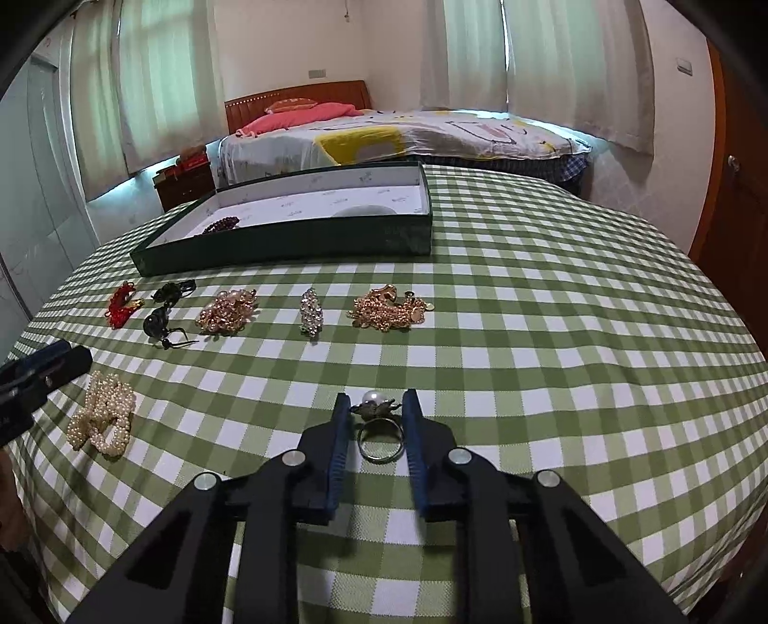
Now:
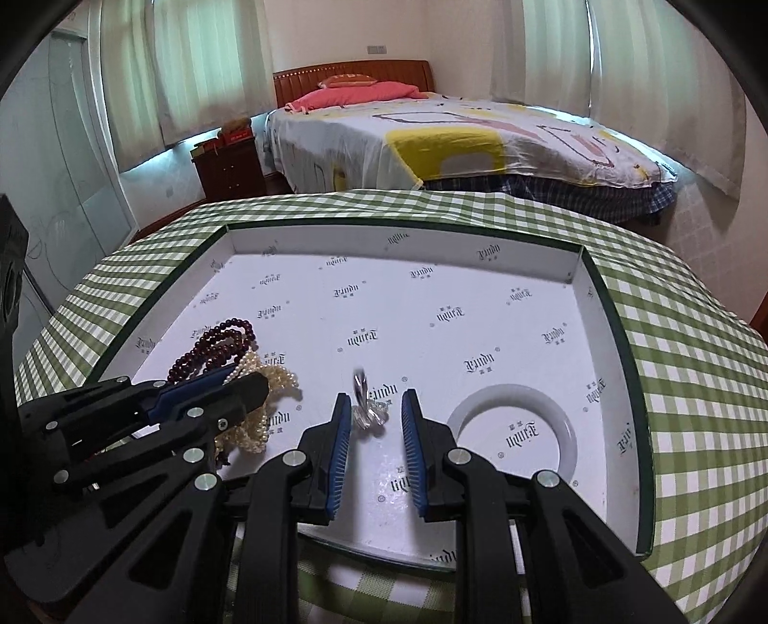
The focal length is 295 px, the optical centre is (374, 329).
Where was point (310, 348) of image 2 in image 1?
[269, 221]
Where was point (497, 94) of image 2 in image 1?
[426, 104]
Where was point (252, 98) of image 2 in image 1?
[206, 125]
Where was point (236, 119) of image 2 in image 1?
[192, 147]
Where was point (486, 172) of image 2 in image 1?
[391, 155]
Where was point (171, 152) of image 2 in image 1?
[134, 181]
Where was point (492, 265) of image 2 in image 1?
[368, 184]
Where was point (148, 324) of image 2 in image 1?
[171, 233]
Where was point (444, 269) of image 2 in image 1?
[341, 190]
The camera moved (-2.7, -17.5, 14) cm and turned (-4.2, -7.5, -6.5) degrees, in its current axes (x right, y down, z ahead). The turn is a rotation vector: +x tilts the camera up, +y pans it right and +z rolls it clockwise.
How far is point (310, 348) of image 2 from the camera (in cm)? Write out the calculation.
Same point in image 1: (269, 221)
Lens distortion: too large to triangulate
Depth by eye ≈ 17.8 cm
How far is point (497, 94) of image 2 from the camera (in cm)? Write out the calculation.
Same point in image 1: (426, 104)
Lens distortion: too large to triangulate
Depth by eye ≈ 135.3 cm
